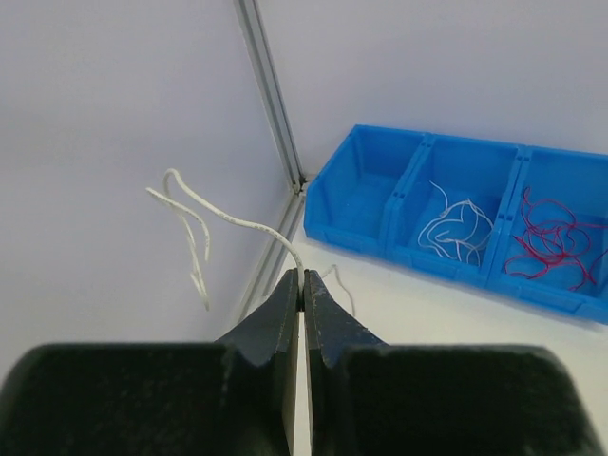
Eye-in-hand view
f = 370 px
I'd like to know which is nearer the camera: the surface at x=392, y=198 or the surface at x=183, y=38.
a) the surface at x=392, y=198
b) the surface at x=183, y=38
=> b
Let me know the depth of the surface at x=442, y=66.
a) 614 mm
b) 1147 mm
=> a
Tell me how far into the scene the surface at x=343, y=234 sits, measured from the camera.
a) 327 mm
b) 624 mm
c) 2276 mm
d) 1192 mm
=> b
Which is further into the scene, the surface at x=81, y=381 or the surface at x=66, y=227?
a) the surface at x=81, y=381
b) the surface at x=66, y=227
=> b
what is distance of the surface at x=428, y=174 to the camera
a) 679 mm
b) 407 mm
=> a
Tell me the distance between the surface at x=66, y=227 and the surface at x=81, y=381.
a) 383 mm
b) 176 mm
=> a
